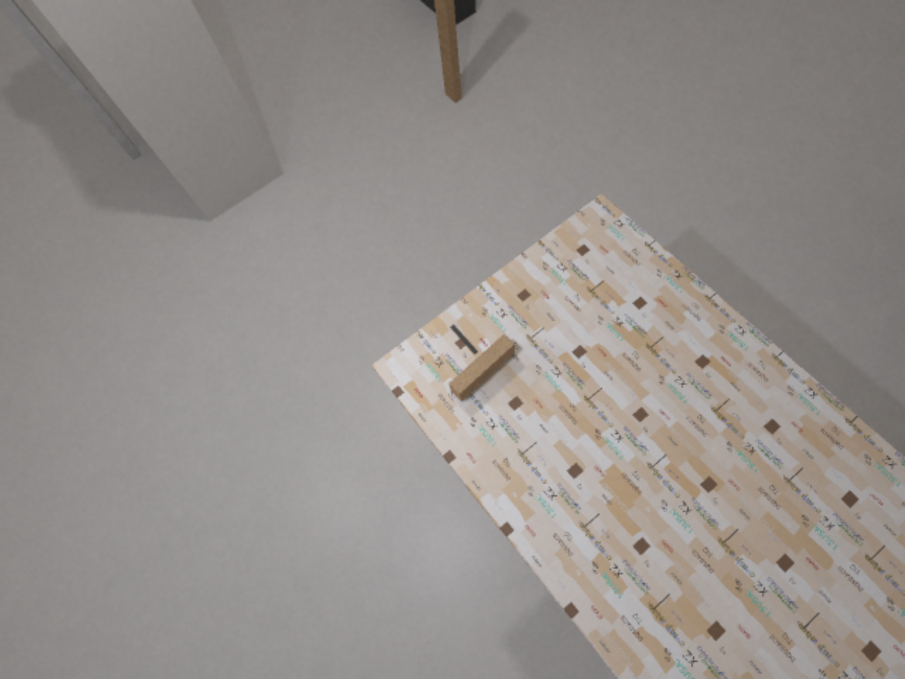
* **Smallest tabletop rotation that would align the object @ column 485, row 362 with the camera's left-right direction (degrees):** 42°
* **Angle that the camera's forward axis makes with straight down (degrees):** 23°
